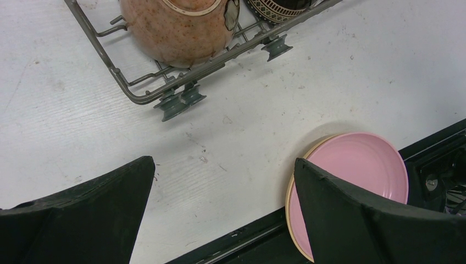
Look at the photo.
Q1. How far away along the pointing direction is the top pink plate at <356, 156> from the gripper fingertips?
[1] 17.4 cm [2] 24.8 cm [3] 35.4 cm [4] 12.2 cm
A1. [4] 12.2 cm

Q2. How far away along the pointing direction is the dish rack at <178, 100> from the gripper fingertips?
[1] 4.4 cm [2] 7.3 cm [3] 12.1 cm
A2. [2] 7.3 cm

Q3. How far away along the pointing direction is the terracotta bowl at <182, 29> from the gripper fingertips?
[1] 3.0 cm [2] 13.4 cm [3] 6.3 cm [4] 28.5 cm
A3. [2] 13.4 cm

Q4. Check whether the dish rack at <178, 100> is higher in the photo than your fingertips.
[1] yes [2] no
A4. [1] yes

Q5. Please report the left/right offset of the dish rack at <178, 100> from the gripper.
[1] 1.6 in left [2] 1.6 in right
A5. [1] 1.6 in left

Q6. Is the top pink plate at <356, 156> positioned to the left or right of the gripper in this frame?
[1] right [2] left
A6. [1] right

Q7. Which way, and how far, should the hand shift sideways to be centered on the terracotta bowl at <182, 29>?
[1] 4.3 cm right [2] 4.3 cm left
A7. [2] 4.3 cm left

